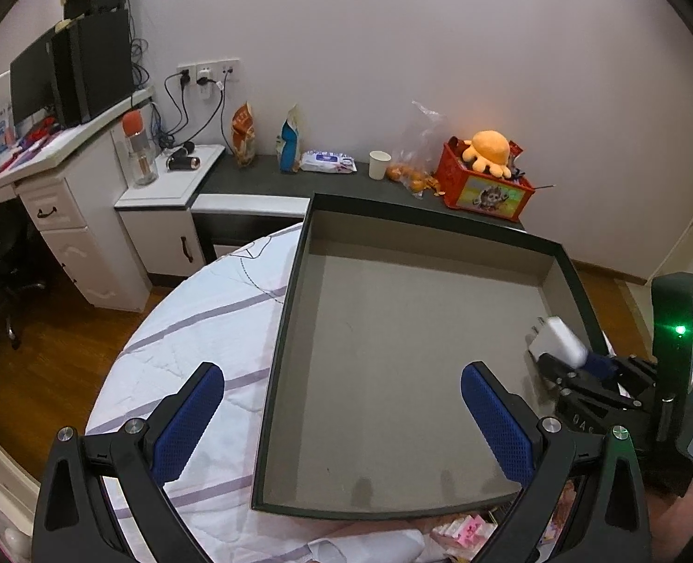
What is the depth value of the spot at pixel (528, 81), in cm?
Roughly 70.3 centimeters

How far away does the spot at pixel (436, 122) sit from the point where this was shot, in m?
Roughly 0.770 meters

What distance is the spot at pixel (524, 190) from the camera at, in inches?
Roughly 33.2 inches

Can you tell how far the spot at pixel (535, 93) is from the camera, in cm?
Roughly 73.4 centimeters

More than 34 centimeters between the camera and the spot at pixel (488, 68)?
Yes

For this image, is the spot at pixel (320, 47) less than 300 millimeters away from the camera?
No

